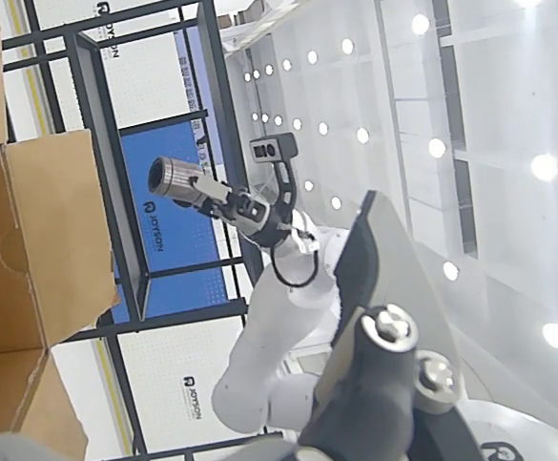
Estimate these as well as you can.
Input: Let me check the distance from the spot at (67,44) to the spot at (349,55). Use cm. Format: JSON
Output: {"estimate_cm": 547}
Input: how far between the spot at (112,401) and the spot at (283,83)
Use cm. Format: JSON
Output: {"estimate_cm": 520}
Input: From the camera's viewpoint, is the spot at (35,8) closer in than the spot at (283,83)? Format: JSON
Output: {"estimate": true}
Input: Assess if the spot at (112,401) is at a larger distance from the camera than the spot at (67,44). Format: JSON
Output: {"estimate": true}
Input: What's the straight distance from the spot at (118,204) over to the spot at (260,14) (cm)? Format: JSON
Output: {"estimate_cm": 606}
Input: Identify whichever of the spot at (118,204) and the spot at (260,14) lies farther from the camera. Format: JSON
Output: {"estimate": "spot at (260,14)"}
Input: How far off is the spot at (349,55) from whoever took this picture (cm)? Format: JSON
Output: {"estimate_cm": 595}
